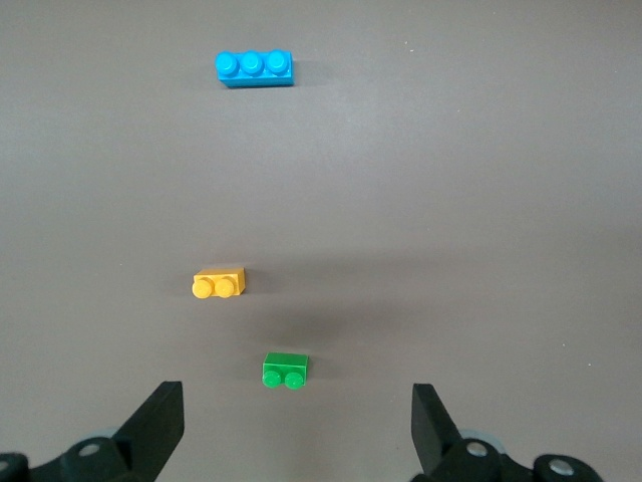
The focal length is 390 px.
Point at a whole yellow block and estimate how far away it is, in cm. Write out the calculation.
Position in the image: (224, 283)
Edge pixels: (192, 284), (243, 282)
Size in the image = sqrt((243 - 192)^2 + (284 - 282)^2) = 51 px
Real size: about 6.8 cm
Distance from the camera = focal length * real size / size in the image = 390 * 6.8 / 51 = 52.0 cm
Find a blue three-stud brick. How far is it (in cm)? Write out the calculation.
Position in the image: (251, 69)
Edge pixels: (217, 70), (293, 67)
Size in the image = sqrt((293 - 217)^2 + (70 - 67)^2) = 76 px
Real size: about 9.6 cm
Distance from the camera = focal length * real size / size in the image = 390 * 9.6 / 76 = 49.3 cm
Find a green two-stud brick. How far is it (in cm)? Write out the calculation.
Position in the image: (286, 369)
Edge pixels: (263, 369), (306, 372)
Size in the image = sqrt((306 - 263)^2 + (372 - 369)^2) = 43 px
Real size: about 6.3 cm
Distance from the camera = focal length * real size / size in the image = 390 * 6.3 / 43 = 57.1 cm
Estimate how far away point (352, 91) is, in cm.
52.8
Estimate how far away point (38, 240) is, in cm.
57.1
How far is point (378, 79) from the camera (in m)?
0.53
